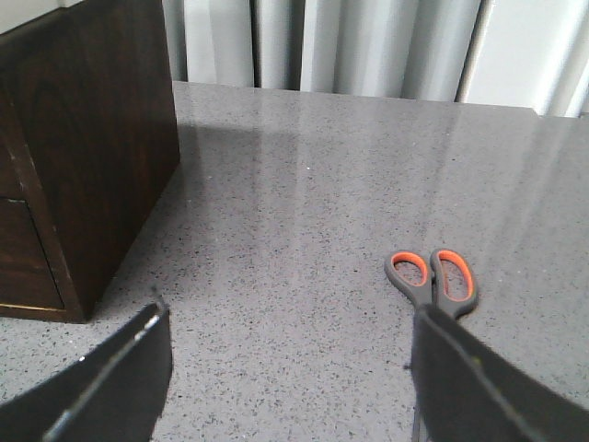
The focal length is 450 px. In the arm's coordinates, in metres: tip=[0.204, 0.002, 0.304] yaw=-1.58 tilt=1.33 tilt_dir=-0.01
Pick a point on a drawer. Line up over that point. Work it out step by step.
Drawer: pixel (28, 285)
Where the gripper would land: below the image
Gap right in the image ≈ -0.193 m
Gap up in the image ≈ 0.162 m
Image right, in the arm's axes = (cos(yaw), sin(yaw)) = (cos(-1.58), sin(-1.58)) = (-0.009, -1.000)
Image up, in the arm's axes = (-sin(yaw), cos(yaw)) = (1.000, -0.009)
Move = gap right × image right + gap up × image up = -0.193 × (-0.009, -1.000) + 0.162 × (1.000, -0.009) = (0.164, 0.192) m
Target = tip + move = (0.204, 0.002) + (0.164, 0.192) = (0.368, 0.194) m
Length of the move = √(0.164² + 0.192²) = 0.253 m
Lined up to begin with (within 0.02 m)? 0.253 ≥ 0.02, so no
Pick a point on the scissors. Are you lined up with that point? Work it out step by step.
Scissors: pixel (430, 290)
Where the gripper would land: below the image
Gap right in the image ≈ 0.111 m
Gap up in the image ≈ 0.194 m
Image right, in the arm's axes = (cos(yaw), sin(yaw)) = (cos(-1.58), sin(-1.58)) = (-0.009, -1.000)
Image up, in the arm's axes = (-sin(yaw), cos(yaw)) = (1.000, -0.009)
Move = gap right × image right + gap up × image up = 0.111 × (-0.009, -1.000) + 0.194 × (1.000, -0.009) = (0.193, -0.113) m
Target = tip + move = (0.204, 0.002) + (0.193, -0.113) = (0.397, -0.111) m
Length of the move = √(0.193² + (-0.113)²) = 0.224 m
Lined up (within 0.02 m)? 0.224 ≥ 0.02, so no
